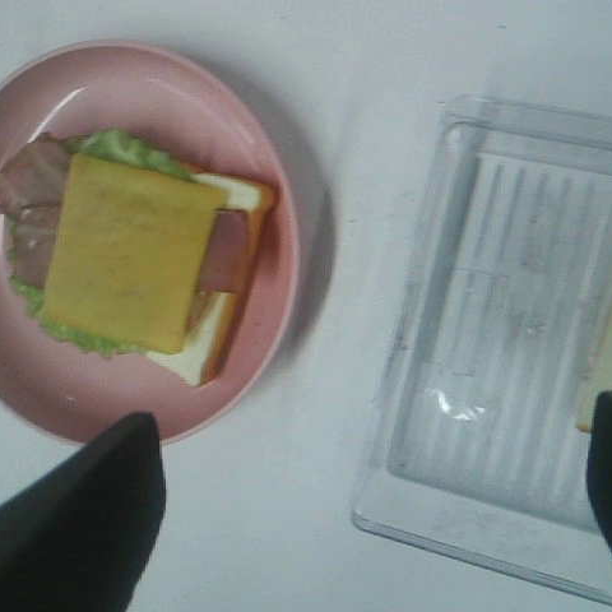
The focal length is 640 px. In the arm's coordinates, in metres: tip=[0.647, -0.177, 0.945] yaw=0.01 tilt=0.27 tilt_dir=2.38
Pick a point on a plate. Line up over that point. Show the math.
Plate: at (84, 88)
Where the gripper would land: (434, 271)
Gap right in the image ≈ -0.190 m
Gap up in the image ≈ 0.092 m
Image right, in the arm's axes = (cos(yaw), sin(yaw)) = (cos(0.01), sin(0.01)) = (1.000, 0.010)
Image up, in the arm's axes = (-sin(yaw), cos(yaw)) = (-0.010, 1.000)
Move = gap right × image right + gap up × image up = -0.190 × (1.000, 0.010) + 0.092 × (-0.010, 1.000) = (-0.191, 0.090) m
New position = tip + move = (0.647, -0.177) + (-0.191, 0.090) = (0.456, -0.087) m
Length of the move = √((-0.191)² + 0.090²) = 0.211 m
Lined up before moving (within 0.02 m)? 0.211 ≥ 0.02, so no
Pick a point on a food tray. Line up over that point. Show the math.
Food tray: at (537, 191)
Where the gripper would land: (434, 271)
Gap right in the image ≈ 0.048 m
Gap up in the image ≈ 0.041 m
Image right, in the arm's axes = (cos(yaw), sin(yaw)) = (cos(0.01), sin(0.01)) = (1.000, 0.010)
Image up, in the arm's axes = (-sin(yaw), cos(yaw)) = (-0.010, 1.000)
Move = gap right × image right + gap up × image up = 0.048 × (1.000, 0.010) + 0.041 × (-0.010, 1.000) = (0.048, 0.041) m
New position = tip + move = (0.647, -0.177) + (0.048, 0.041) = (0.695, -0.136) m
Length of the move = √(0.048² + 0.041²) = 0.063 m
Lined up before moving (within 0.02 m)? 0.063 ≥ 0.02, so no
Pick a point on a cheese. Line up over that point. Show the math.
Cheese: at (135, 228)
Where the gripper would land: (434, 271)
Gap right in the image ≈ -0.148 m
Gap up in the image ≈ 0.020 m
Image right, in the arm's axes = (cos(yaw), sin(yaw)) = (cos(0.01), sin(0.01)) = (1.000, 0.010)
Image up, in the arm's axes = (-sin(yaw), cos(yaw)) = (-0.010, 1.000)
Move = gap right × image right + gap up × image up = -0.148 × (1.000, 0.010) + 0.020 × (-0.010, 1.000) = (-0.148, 0.019) m
New position = tip + move = (0.647, -0.177) + (-0.148, 0.019) = (0.499, -0.158) m
Length of the move = √((-0.148)² + 0.019²) = 0.149 m
Lined up before moving (within 0.02 m)? 0.149 ≥ 0.02, so no
